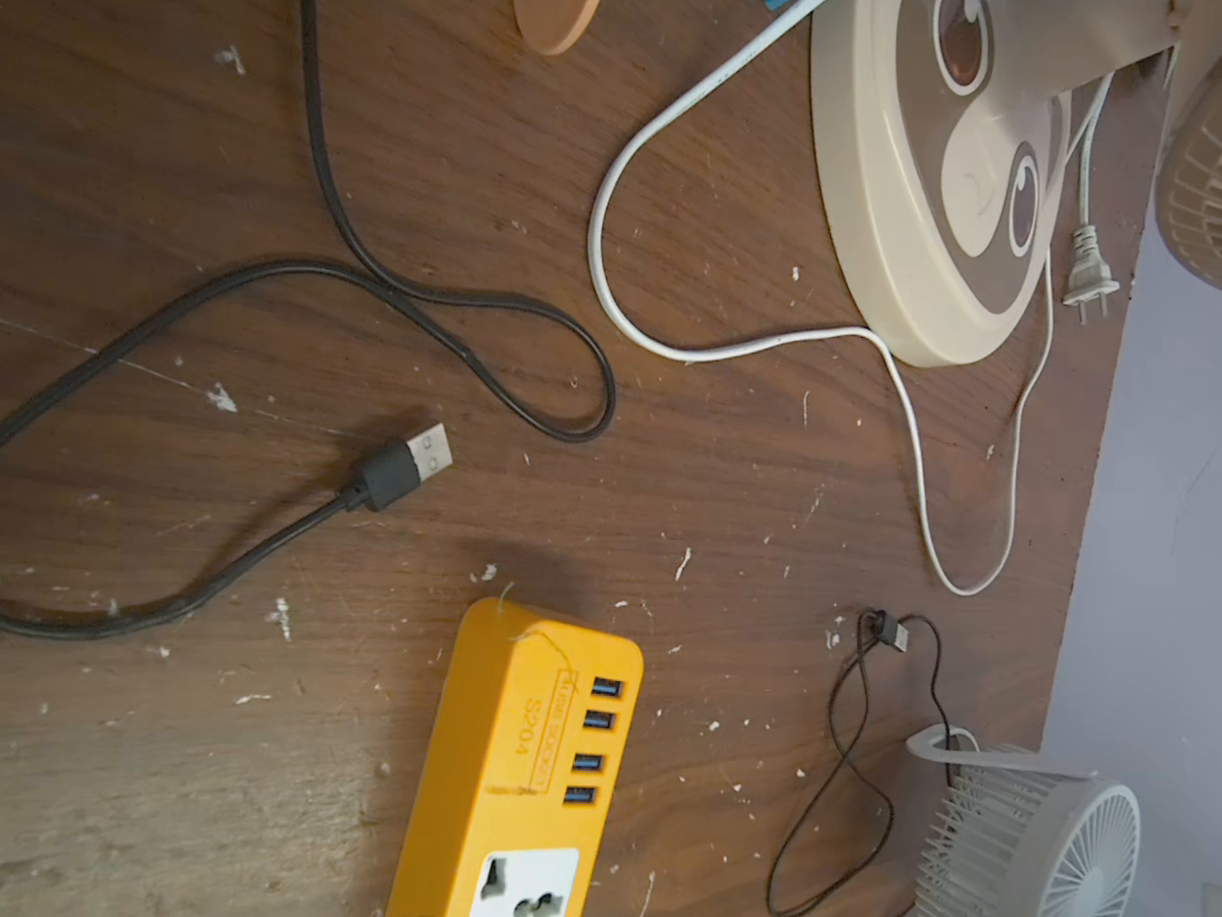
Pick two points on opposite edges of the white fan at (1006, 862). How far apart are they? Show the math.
Real size ≈ 11.2 cm
Edges: (924, 852), (1133, 879)
Size in pixels = sqrt((1133 - 924)^2 + (879 - 852)^2) = 211 px
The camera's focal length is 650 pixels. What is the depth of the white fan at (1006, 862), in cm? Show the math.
Depth = focal length * real size / size in pixels = 650 * 11.2 / 211 = 34.5 cm
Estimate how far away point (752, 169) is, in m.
0.241
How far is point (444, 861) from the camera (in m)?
0.175
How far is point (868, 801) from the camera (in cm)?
37.1
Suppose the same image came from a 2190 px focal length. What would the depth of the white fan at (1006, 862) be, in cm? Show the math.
Depth = focal length * real size / size in pixels = 2190 * 11.2 / 211 = 116.2 cm
